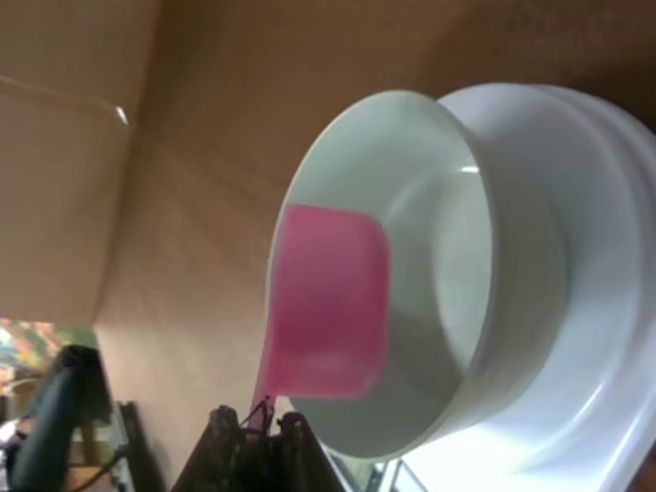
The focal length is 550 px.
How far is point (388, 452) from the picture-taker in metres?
0.161

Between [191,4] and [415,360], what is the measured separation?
656 millimetres

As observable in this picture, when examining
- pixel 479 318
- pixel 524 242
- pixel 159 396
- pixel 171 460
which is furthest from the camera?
pixel 159 396

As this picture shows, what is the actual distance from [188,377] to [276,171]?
23.7 cm

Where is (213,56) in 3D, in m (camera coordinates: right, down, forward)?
(-0.130, -0.214, 0.607)

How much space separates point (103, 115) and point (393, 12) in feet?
2.280

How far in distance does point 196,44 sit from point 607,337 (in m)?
0.621

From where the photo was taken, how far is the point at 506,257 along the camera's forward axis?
14.2 centimetres

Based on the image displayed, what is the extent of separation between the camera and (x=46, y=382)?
5.418ft

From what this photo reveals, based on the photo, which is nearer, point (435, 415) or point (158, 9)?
point (435, 415)

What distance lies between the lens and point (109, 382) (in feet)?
2.669

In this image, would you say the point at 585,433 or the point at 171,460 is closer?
the point at 585,433

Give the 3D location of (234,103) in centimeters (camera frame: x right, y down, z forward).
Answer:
(-9.3, -13.9, 53.0)

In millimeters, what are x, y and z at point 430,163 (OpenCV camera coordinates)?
(39, -32, 215)

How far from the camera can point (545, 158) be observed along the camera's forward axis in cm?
18.2

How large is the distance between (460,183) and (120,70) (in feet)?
2.682

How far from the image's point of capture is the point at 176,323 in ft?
1.934

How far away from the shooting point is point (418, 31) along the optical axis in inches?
12.22

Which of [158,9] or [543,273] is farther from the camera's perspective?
[158,9]

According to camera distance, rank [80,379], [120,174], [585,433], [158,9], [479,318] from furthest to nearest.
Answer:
[80,379]
[120,174]
[158,9]
[479,318]
[585,433]

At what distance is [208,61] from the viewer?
61.5 centimetres

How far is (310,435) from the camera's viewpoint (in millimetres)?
82

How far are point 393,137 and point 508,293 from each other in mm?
85
